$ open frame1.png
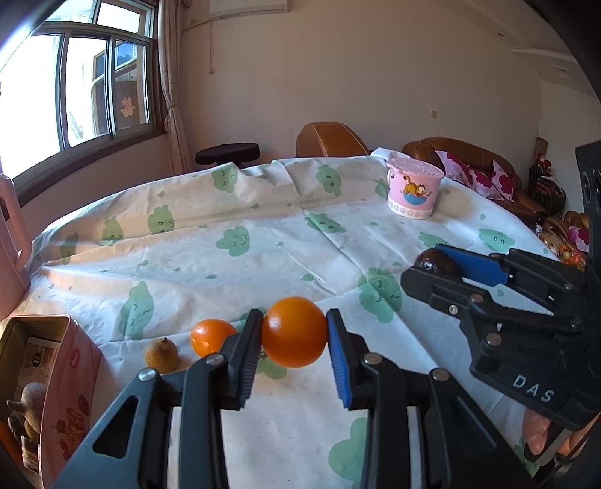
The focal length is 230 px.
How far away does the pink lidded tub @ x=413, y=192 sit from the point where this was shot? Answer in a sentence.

Looking through the camera, the pink lidded tub @ x=413, y=192 is about 31.8 centimetres away.

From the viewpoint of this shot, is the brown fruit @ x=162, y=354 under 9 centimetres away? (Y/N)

N

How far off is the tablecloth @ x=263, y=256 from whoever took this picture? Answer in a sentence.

The distance from the camera to the tablecloth @ x=263, y=256 is 25.9 centimetres.

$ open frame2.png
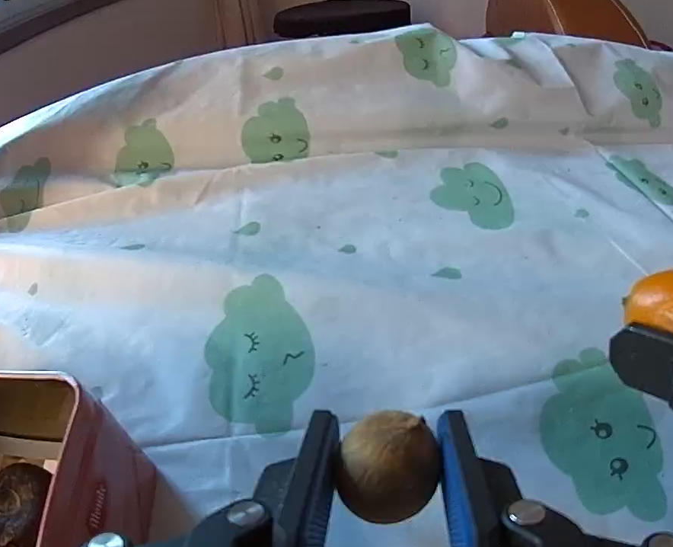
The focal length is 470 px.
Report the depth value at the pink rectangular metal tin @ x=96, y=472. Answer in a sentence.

Along the camera's viewing axis, the pink rectangular metal tin @ x=96, y=472 is 10.7 centimetres out.

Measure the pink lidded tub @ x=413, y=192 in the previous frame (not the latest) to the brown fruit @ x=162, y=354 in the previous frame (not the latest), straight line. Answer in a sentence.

Between the pink lidded tub @ x=413, y=192 in the previous frame (not the latest) and the brown fruit @ x=162, y=354 in the previous frame (not the latest), the distance is 38.0 centimetres.

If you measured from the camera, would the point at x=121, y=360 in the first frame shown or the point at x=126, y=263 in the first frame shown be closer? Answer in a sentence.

Depth-wise, of the point at x=121, y=360 in the first frame shown and the point at x=126, y=263 in the first frame shown, the nearer is the point at x=121, y=360 in the first frame shown.

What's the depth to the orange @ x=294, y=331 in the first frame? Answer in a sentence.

Along the camera's viewing axis, the orange @ x=294, y=331 in the first frame is 10.4 centimetres out.

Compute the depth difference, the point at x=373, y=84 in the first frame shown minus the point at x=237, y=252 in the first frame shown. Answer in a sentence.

The difference in camera distance, the point at x=373, y=84 in the first frame shown minus the point at x=237, y=252 in the first frame shown, is 154.3 centimetres.

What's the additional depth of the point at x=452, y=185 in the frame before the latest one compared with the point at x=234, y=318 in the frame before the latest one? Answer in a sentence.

The extra depth of the point at x=452, y=185 in the frame before the latest one over the point at x=234, y=318 in the frame before the latest one is 16.8 centimetres.

